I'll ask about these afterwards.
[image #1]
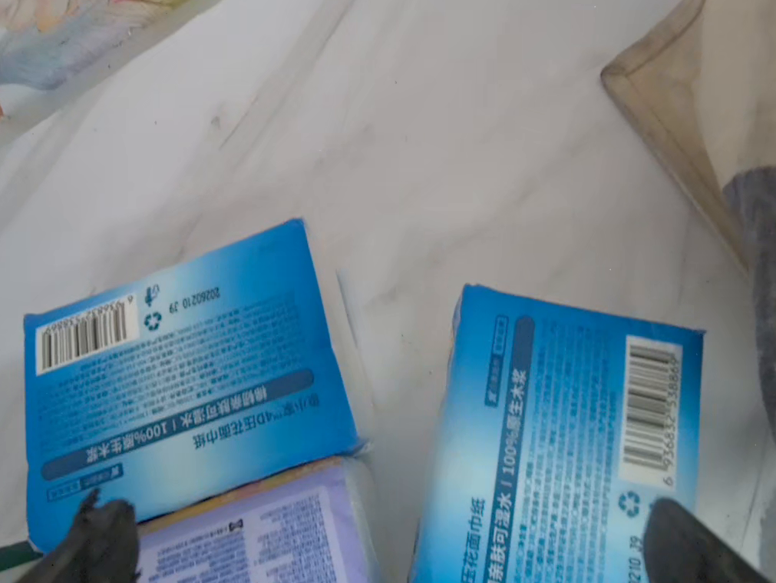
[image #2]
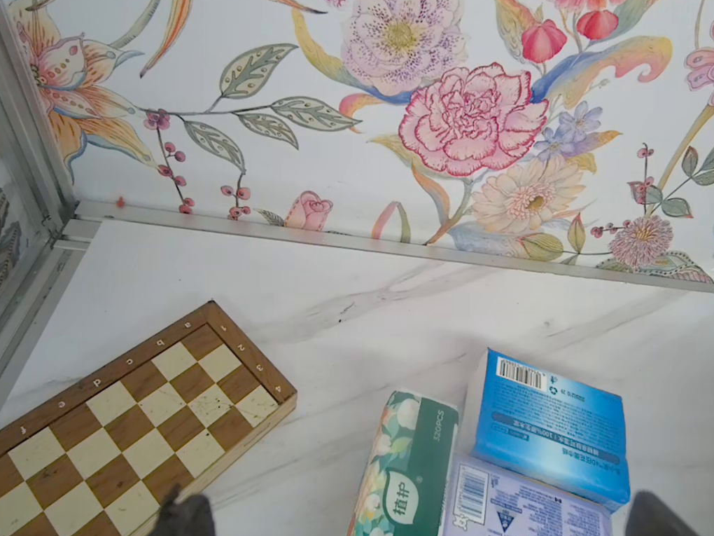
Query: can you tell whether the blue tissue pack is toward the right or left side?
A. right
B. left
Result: A
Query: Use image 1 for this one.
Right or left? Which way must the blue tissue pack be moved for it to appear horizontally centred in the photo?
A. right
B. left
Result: A
